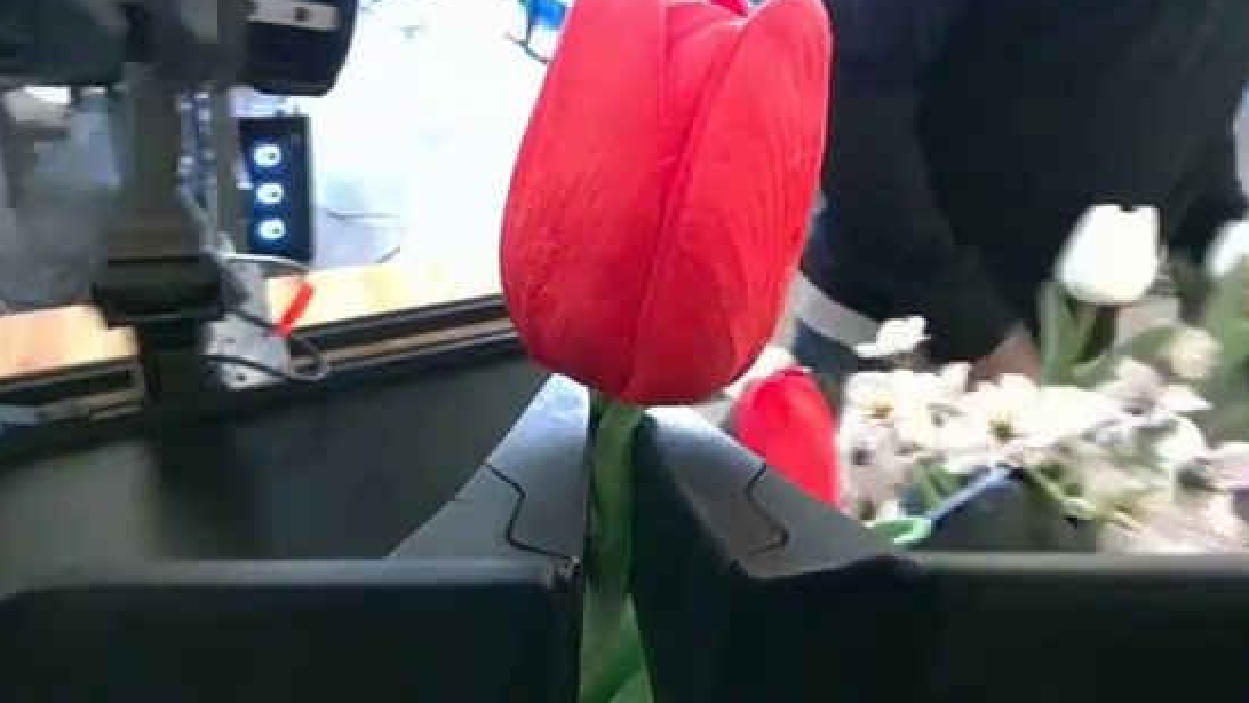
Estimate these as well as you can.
Q: Ignore everything else; how wide is the red tulip at pixel <675, 131>?
A: 33 mm
Q: Please compare the red tulip at pixel <675, 131> and the white tulip at pixel <1108, 266> and say which is nearer to the camera.
A: The red tulip is closer.
Q: how long is the red tulip at pixel <675, 131> actually, not in the image
A: That's around 47 mm.
